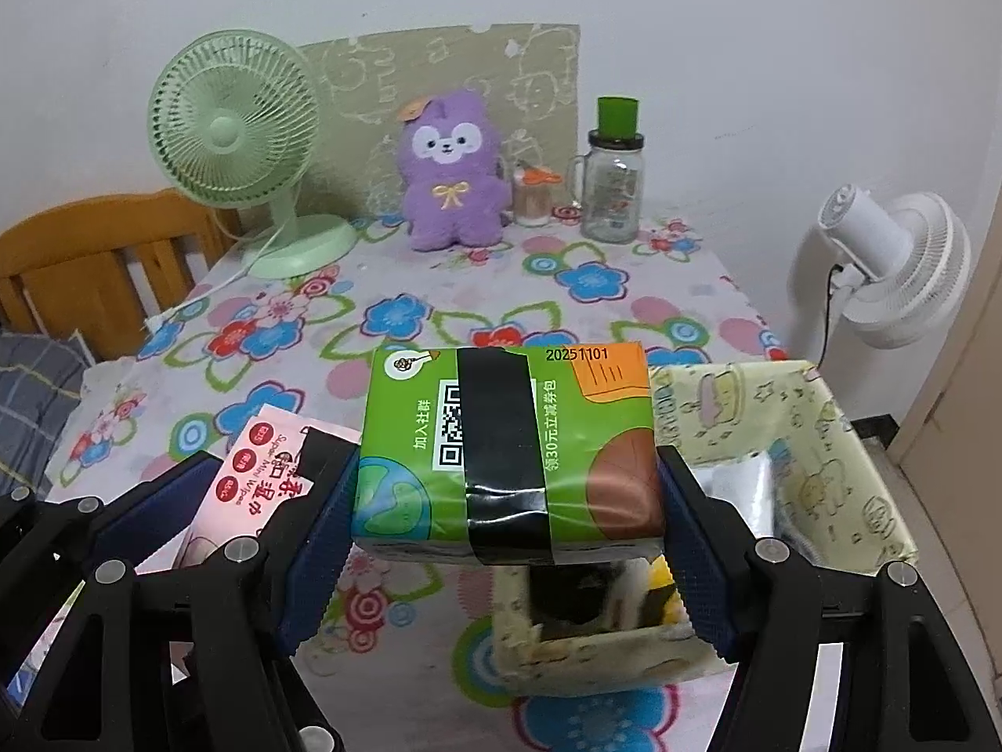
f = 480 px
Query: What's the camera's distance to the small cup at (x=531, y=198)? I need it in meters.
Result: 0.641
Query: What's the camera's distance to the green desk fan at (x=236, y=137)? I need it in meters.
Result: 0.431
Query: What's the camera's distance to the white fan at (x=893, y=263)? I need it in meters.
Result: 0.579
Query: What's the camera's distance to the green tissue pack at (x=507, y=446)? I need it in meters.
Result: 0.107
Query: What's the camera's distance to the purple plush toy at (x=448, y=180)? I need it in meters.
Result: 0.583
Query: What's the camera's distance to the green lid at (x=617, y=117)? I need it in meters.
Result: 0.532
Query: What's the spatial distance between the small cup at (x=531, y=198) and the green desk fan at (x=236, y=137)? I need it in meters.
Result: 0.387
